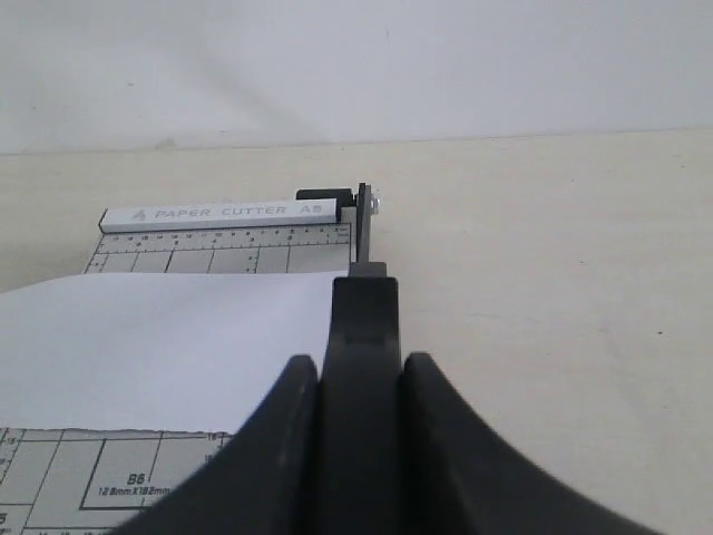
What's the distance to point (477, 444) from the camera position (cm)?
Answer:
About 7.6 centimetres.
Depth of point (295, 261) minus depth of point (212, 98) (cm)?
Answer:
About -14.3 centimetres.
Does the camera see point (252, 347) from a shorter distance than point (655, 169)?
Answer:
Yep.
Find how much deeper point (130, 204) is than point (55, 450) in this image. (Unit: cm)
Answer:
About 21.2 centimetres.
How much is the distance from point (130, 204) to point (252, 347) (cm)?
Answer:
About 24.0 centimetres.
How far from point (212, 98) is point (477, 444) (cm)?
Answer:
About 47.6 centimetres.
